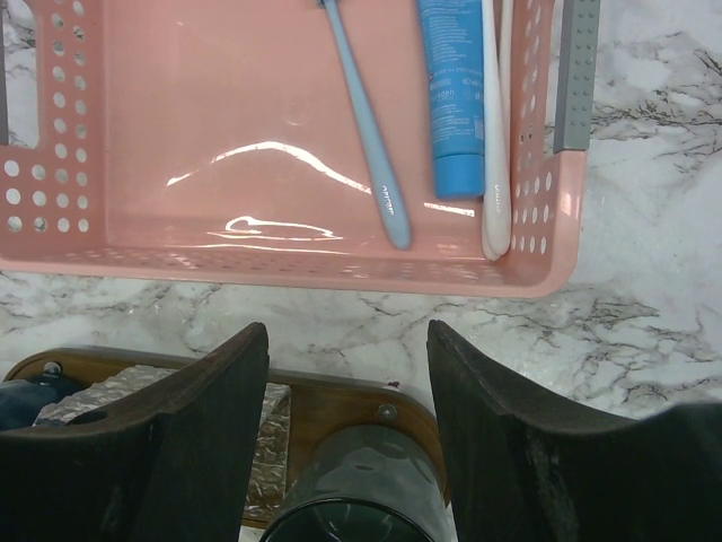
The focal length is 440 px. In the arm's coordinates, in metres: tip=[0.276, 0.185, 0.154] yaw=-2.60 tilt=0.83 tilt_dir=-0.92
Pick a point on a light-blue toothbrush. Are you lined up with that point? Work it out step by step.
Light-blue toothbrush: at (387, 192)
Spot straight below the gripper: (382, 293)
Offset right in the picture ≈ 0.005 m
Offset up in the picture ≈ 0.063 m
Picture right, in the arm's axes = (cos(yaw), sin(yaw)) = (cos(-2.60), sin(-2.60)) = (-0.857, -0.516)
Picture up, in the arm's axes = (-sin(yaw), cos(yaw)) = (0.516, -0.857)
Move = offset right * picture right + offset up * picture up = 0.005 * (-0.857, -0.516) + 0.063 * (0.516, -0.857) = (0.028, -0.057) m
Goal = tip + move = (0.276, 0.185) + (0.028, -0.057) = (0.304, 0.128) m
Length of the move = sqrt(0.028^2 + (-0.057)^2) = 0.064 m
Lined up (within 0.02 m)? 0.064 >= 0.02, so no
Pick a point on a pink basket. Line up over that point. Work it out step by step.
Pink basket: at (199, 153)
Spot straight below the gripper: (382, 293)
Offset right in the picture ≈ -0.119 m
Offset up in the picture ≈ 0.095 m
Picture right, in the arm's axes = (cos(yaw), sin(yaw)) = (cos(-2.60), sin(-2.60)) = (-0.857, -0.516)
Picture up, in the arm's axes = (-sin(yaw), cos(yaw)) = (0.516, -0.857)
Move = offset right * picture right + offset up * picture up = -0.119 * (-0.857, -0.516) + 0.095 * (0.516, -0.857) = (0.151, -0.020) m
Goal = tip + move = (0.276, 0.185) + (0.151, -0.020) = (0.427, 0.165) m
Length of the move = sqrt(0.151^2 + (-0.020)^2) = 0.152 m
Lined up before moving (within 0.02 m)? 0.152 >= 0.02, so no
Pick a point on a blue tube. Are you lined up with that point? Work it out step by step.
Blue tube: at (449, 22)
Spot straight below the gripper: (382, 293)
Offset right in the picture ≈ 0.043 m
Offset up in the picture ≈ 0.155 m
Picture right, in the arm's axes = (cos(yaw), sin(yaw)) = (cos(-2.60), sin(-2.60)) = (-0.857, -0.516)
Picture up, in the arm's axes = (-sin(yaw), cos(yaw)) = (0.516, -0.857)
Move = offset right * picture right + offset up * picture up = 0.043 * (-0.857, -0.516) + 0.155 * (0.516, -0.857) = (0.043, -0.155) m
Goal = tip + move = (0.276, 0.185) + (0.043, -0.155) = (0.319, 0.030) m
Length of the move = sqrt(0.043^2 + (-0.155)^2) = 0.161 m
Lined up (within 0.02 m)? 0.161 >= 0.02, so no
